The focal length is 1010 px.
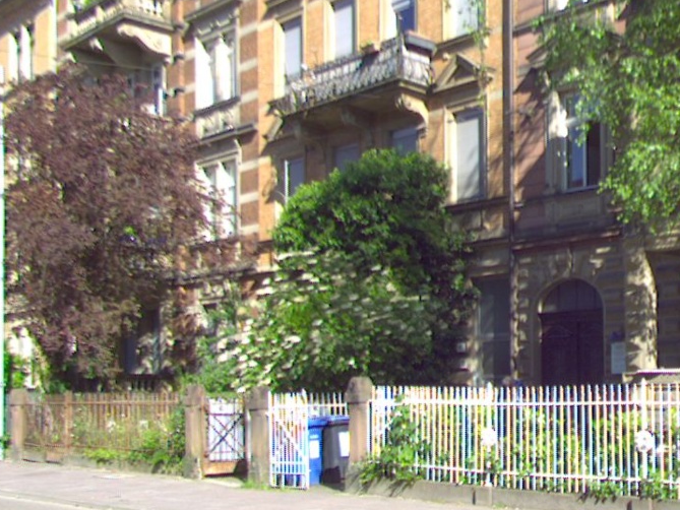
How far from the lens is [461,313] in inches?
847

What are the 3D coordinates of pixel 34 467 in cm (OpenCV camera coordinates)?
(-607, 426, 2199)

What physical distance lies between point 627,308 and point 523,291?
2687 millimetres

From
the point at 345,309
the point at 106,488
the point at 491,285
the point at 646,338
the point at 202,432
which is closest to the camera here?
the point at 646,338

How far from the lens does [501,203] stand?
2094 cm

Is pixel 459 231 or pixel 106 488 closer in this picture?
pixel 106 488

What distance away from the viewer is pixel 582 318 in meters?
19.3

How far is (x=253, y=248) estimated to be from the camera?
26828mm

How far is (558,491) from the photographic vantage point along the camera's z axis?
37.7 feet

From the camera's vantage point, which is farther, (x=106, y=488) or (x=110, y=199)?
(x=110, y=199)

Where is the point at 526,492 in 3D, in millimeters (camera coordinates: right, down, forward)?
(2199, 2753, 11872)

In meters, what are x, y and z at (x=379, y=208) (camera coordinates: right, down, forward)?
(0.86, -0.92, 21.22)

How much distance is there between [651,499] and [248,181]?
19.6 metres

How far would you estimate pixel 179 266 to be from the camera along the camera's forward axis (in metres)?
31.2

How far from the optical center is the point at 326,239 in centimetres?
2185

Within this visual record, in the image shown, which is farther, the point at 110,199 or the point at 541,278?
the point at 110,199

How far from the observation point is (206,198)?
25955 mm

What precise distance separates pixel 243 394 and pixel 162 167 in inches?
303

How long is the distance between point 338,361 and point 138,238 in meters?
9.61

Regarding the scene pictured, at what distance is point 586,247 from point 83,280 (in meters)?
10.5

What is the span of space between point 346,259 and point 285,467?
501 cm

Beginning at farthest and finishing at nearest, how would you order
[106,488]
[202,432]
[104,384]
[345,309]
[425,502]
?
[104,384] > [345,309] > [202,432] > [106,488] > [425,502]

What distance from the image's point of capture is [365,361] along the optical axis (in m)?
19.4
